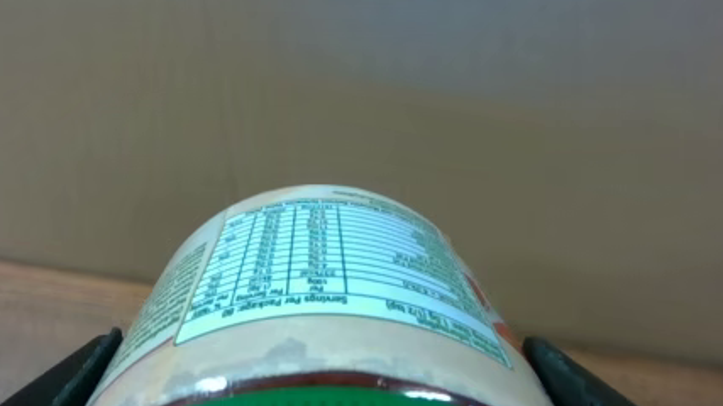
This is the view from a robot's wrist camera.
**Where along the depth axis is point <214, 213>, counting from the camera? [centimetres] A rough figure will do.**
26 centimetres.

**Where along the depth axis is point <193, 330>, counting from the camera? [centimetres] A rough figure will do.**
7 centimetres.

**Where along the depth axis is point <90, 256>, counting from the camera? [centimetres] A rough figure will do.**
30 centimetres.

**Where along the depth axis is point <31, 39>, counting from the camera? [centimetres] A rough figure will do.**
21 centimetres.

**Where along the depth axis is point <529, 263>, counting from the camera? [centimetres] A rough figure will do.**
25 centimetres.

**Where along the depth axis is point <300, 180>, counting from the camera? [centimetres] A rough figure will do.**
24 centimetres.

